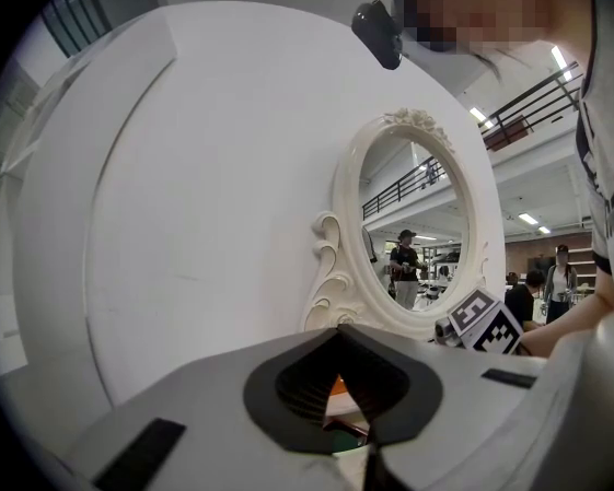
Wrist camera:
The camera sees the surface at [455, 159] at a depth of 40 centimetres.
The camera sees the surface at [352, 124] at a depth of 39 centimetres.
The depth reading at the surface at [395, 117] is 36 centimetres.
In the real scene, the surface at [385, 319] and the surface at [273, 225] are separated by 33 centimetres, point to point.
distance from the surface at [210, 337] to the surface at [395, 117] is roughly 75 centimetres
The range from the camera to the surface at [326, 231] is 34 centimetres.
